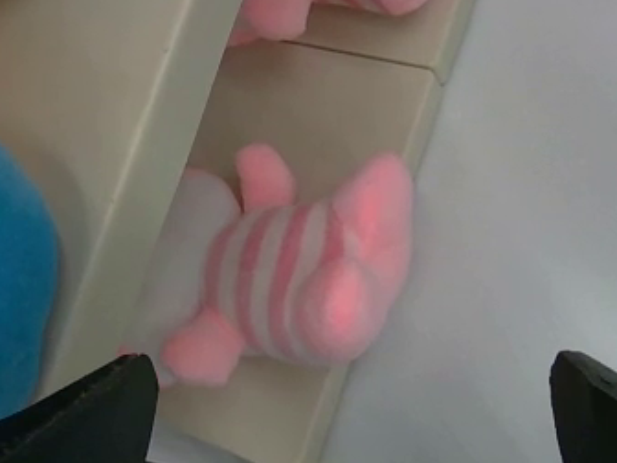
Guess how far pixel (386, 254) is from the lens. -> 32.6 cm from the camera.
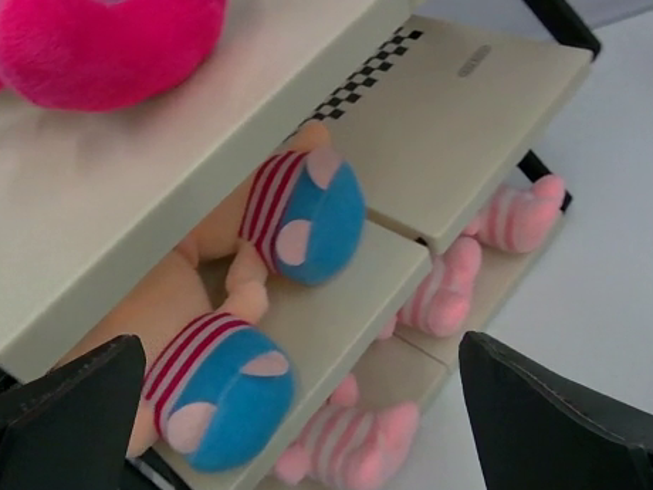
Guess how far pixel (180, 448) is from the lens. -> 29.0 cm from the camera.
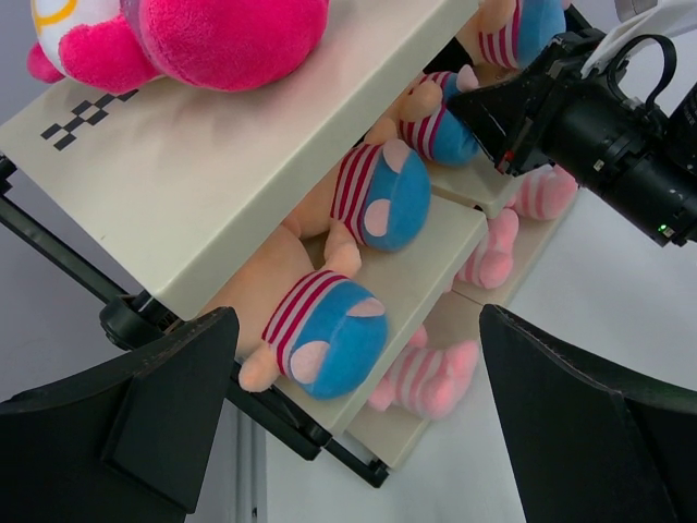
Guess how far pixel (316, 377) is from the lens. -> 28.2 cm from the camera.
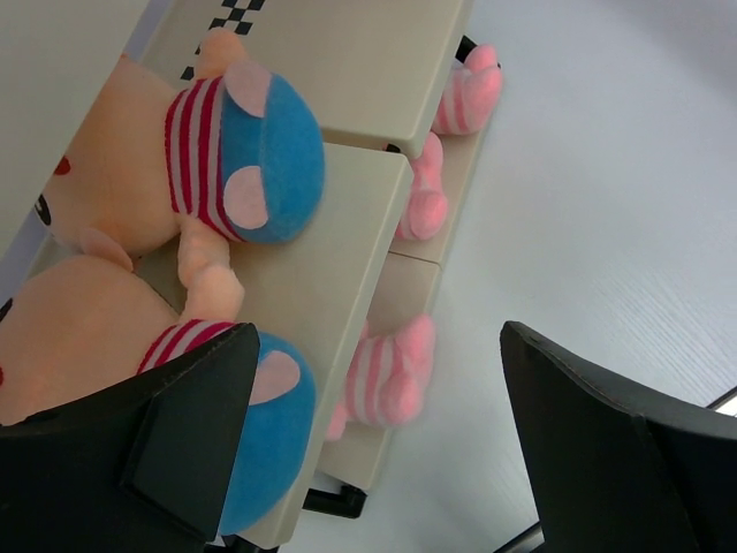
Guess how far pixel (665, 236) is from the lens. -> 44.2 cm from the camera.
